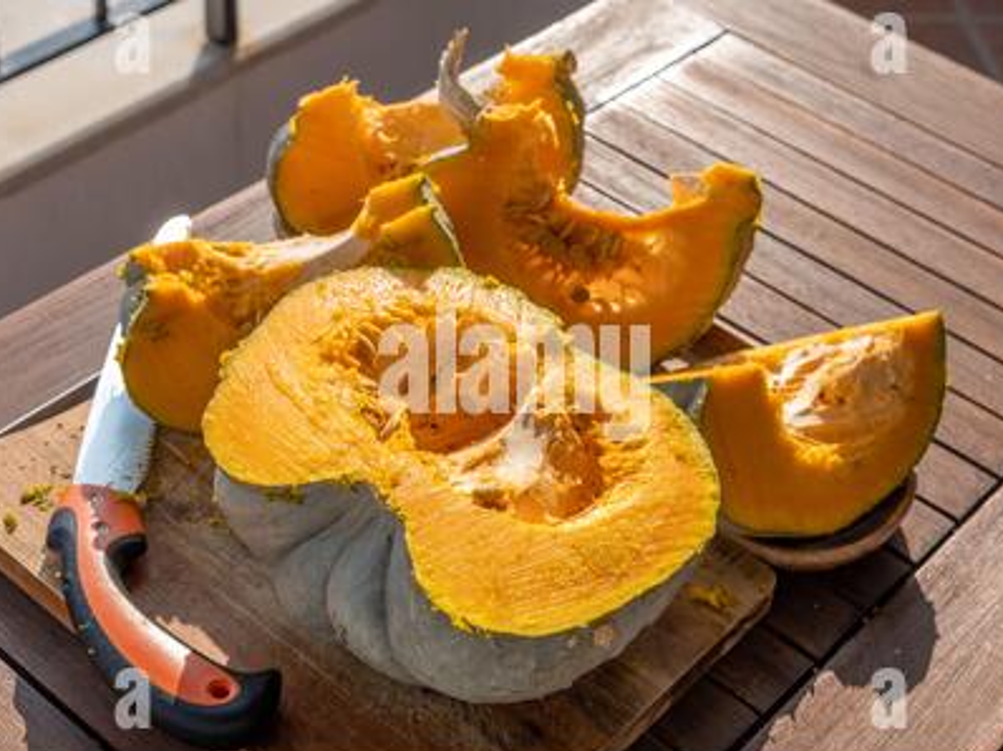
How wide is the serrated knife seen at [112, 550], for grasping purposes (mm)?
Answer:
approx. 50mm
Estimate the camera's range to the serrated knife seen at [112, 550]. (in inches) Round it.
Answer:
approx. 57in
